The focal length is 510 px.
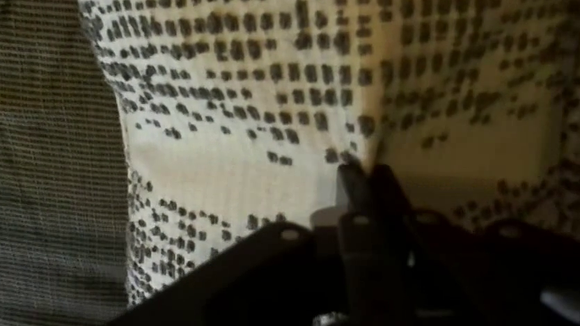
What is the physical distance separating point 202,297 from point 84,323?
0.414 metres

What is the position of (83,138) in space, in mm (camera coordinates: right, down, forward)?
(-152, -18, 371)

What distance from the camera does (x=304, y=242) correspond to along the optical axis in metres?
0.119

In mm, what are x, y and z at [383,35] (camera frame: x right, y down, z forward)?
(30, -40, 160)

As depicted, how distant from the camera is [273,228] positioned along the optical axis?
0.402 feet

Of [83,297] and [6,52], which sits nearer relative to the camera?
[6,52]

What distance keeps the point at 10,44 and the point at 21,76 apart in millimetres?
23

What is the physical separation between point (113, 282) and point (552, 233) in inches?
15.37

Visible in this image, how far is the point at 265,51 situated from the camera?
0.175m

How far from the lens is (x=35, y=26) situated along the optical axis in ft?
1.094

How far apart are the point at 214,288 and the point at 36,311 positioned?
42.5 centimetres

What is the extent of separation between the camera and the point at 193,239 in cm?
22.1

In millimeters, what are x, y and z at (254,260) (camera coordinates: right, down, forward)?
(-8, 21, 111)

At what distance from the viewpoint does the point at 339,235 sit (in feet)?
0.406

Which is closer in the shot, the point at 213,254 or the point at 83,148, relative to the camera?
the point at 213,254

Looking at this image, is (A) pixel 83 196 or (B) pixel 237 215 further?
(A) pixel 83 196

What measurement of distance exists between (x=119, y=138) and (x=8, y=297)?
0.655ft

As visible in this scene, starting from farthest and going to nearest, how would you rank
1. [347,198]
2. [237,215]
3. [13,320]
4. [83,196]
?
[13,320] → [83,196] → [237,215] → [347,198]

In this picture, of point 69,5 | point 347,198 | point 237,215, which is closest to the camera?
point 347,198

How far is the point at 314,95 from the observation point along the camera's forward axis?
0.176 meters

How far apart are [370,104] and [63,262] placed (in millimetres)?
353

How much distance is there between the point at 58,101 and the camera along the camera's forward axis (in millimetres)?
357

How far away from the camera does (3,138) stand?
1.225ft
